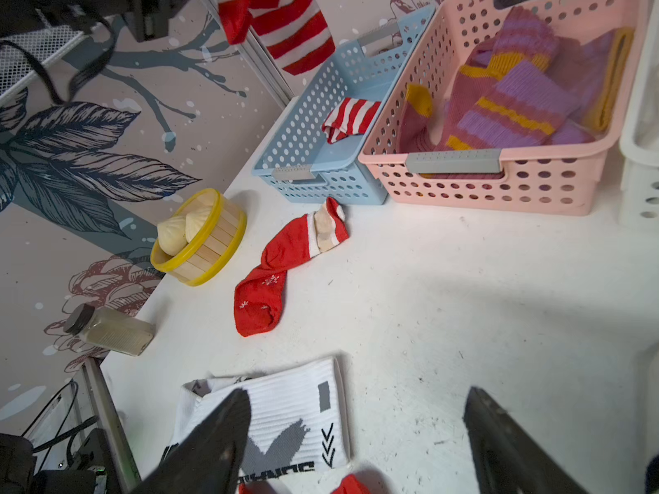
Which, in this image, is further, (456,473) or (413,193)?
(413,193)

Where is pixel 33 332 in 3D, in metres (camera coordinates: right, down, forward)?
(-0.534, 0.146, 0.561)

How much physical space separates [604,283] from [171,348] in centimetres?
54.2

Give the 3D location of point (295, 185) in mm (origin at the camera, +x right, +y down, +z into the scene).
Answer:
(-47, -83, 409)

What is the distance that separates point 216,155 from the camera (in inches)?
28.33

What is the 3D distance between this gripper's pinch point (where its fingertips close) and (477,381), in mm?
158

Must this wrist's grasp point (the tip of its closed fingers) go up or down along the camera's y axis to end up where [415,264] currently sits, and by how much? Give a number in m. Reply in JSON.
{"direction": "up", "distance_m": 0.033}

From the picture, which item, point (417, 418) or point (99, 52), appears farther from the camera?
point (99, 52)

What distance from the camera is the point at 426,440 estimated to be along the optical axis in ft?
0.673

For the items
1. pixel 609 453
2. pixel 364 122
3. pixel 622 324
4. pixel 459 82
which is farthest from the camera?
pixel 364 122

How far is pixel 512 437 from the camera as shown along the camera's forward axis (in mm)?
65

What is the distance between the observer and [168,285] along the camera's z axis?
23.00 inches

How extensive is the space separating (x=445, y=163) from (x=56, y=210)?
0.676 metres

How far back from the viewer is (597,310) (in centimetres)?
18.2

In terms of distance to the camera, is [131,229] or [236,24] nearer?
[236,24]

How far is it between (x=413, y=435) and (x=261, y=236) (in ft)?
1.186

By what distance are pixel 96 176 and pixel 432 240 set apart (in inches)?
25.25

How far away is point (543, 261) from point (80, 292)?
76.6 centimetres

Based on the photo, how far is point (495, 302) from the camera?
223mm

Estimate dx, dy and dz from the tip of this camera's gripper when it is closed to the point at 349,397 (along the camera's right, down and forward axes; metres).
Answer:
(0.010, 0.080, 0.161)

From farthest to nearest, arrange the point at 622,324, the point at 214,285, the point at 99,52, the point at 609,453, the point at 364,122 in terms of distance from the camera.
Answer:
the point at 99,52 > the point at 214,285 > the point at 364,122 > the point at 622,324 > the point at 609,453

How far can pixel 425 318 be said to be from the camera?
0.252m

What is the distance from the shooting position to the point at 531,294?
0.691ft

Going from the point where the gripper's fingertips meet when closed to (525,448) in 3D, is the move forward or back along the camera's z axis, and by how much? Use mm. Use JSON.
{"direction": "back", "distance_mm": 34}

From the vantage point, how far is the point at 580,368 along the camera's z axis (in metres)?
0.173

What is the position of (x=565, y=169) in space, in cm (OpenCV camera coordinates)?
(16.9, -5.2, 18.3)

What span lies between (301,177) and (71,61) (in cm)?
50.9
